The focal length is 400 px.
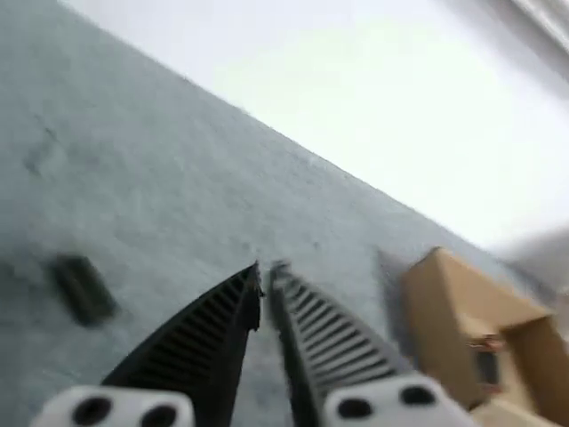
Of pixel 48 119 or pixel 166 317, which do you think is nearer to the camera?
pixel 166 317

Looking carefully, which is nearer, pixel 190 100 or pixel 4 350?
pixel 4 350

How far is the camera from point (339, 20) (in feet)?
1.284

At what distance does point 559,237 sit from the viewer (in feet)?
1.813

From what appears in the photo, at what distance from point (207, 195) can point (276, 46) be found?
0.189 m

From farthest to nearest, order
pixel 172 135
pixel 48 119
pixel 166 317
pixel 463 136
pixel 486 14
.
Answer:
pixel 463 136, pixel 486 14, pixel 172 135, pixel 48 119, pixel 166 317

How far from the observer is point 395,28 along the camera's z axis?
1.293 feet

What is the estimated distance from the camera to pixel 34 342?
179 millimetres

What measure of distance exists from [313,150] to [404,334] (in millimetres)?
237

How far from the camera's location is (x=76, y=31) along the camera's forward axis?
360 millimetres

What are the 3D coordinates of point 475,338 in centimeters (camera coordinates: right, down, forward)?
(18.5, 12.1, 39.1)

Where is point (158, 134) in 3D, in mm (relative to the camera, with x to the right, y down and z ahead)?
(-103, -64, 330)

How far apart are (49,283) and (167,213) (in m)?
0.091

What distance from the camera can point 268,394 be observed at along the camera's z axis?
224 mm

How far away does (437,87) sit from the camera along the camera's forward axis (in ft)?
1.409

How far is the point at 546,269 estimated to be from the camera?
0.591 metres

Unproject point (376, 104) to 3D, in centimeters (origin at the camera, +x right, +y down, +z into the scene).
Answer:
(10.2, -12.0, 44.3)

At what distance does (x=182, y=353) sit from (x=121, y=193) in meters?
0.204

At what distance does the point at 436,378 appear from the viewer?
290 mm

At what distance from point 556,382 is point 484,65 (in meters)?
0.313

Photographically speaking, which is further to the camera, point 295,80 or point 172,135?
point 295,80

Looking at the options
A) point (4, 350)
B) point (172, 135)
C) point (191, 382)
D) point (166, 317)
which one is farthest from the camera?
point (172, 135)

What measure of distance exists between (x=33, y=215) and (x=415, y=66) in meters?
0.369
